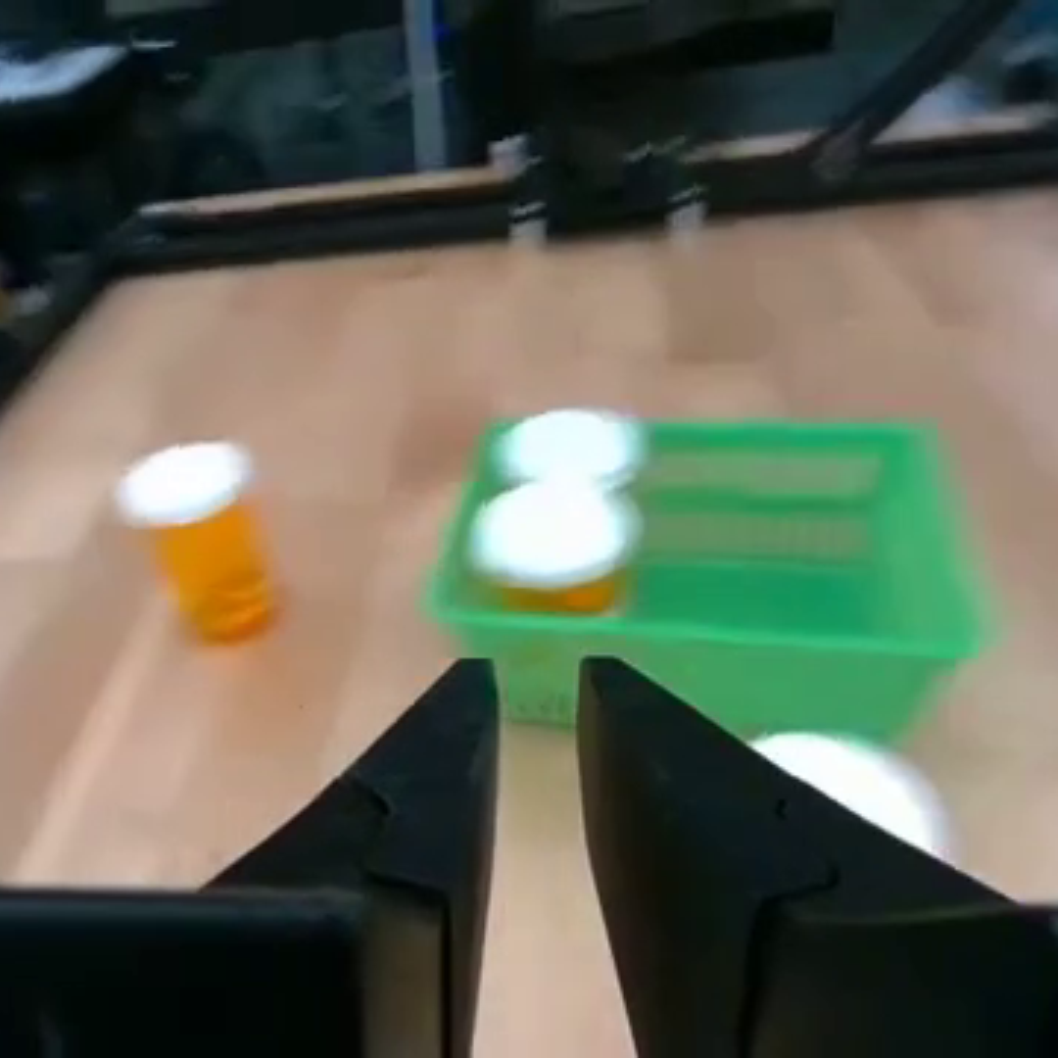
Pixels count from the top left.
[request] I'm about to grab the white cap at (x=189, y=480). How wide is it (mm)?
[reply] ~49 mm
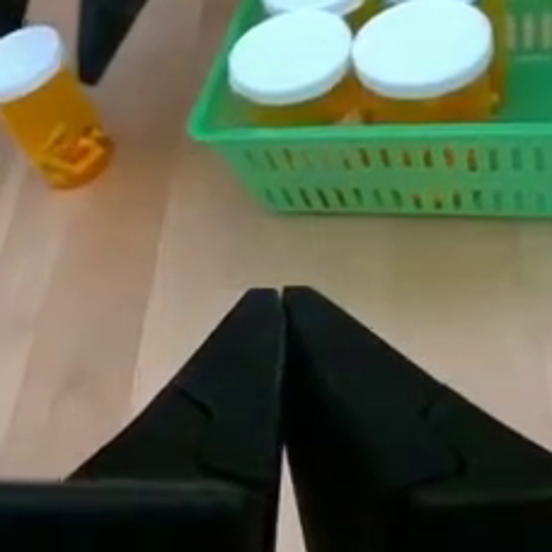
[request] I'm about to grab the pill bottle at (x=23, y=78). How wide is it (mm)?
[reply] ~38 mm
